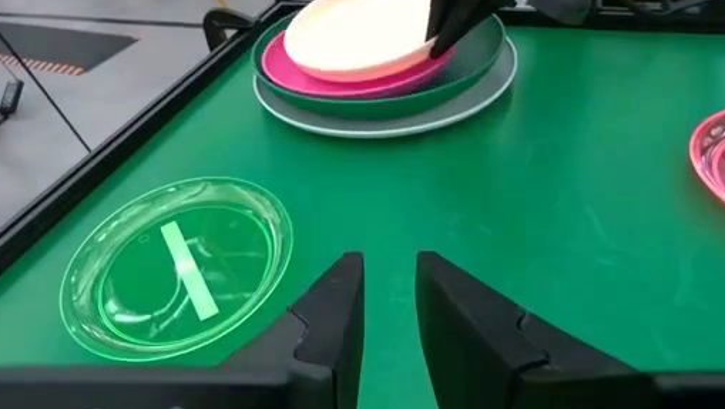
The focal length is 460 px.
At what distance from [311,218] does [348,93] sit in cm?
12.4

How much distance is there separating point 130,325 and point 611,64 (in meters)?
0.467

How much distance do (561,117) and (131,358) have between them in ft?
1.206

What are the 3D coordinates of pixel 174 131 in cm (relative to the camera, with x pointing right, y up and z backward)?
(-18.5, 7.1, -44.5)

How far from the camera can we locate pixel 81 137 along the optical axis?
215.6 centimetres

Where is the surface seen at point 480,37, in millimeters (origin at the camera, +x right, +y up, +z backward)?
(114, 162, -449)

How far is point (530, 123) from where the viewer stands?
393 millimetres

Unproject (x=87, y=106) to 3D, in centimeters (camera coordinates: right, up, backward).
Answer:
(-146.6, 52.3, -238.9)

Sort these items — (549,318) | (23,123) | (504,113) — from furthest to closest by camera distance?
(23,123)
(504,113)
(549,318)

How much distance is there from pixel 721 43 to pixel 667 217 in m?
0.268

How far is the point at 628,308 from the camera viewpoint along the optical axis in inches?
10.23

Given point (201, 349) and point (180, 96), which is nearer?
point (201, 349)

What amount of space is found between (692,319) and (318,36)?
15.90 inches

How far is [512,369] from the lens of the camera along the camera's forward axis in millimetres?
60

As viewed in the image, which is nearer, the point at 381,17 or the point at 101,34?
the point at 381,17

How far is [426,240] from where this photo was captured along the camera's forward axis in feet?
1.023

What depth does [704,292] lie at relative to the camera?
0.262 metres

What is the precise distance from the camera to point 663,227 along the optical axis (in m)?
0.298

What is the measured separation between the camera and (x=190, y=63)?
2.596m

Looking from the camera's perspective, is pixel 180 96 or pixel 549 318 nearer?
pixel 549 318

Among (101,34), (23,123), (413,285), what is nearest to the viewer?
(413,285)

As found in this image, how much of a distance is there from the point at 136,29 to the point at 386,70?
3.316 meters

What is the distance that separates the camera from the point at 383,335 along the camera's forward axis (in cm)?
26.3
